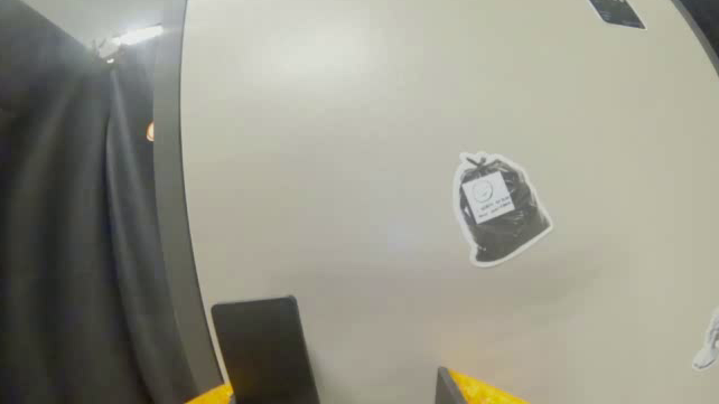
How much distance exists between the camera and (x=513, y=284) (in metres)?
0.161

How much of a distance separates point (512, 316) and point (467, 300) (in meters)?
0.025

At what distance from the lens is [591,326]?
0.504 feet

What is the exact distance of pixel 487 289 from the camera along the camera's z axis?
16.1 cm

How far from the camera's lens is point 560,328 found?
0.507 ft

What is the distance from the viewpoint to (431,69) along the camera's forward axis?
18.6 centimetres

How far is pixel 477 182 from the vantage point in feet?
0.563

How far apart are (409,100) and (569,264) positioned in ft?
0.415

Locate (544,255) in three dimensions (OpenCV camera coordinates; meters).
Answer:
(0.091, 0.029, 0.163)

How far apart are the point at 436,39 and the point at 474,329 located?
18.1 centimetres

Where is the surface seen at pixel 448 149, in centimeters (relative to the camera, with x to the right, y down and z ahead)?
(4.4, -3.0, 17.6)

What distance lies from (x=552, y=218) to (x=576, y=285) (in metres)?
0.042

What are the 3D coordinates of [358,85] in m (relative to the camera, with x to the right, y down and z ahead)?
(0.000, -0.071, 0.186)

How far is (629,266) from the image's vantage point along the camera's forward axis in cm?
15.9

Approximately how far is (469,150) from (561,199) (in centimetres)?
5.6

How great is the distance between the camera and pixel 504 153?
174 mm

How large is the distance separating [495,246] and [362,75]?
122 mm

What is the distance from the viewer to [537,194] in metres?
0.169
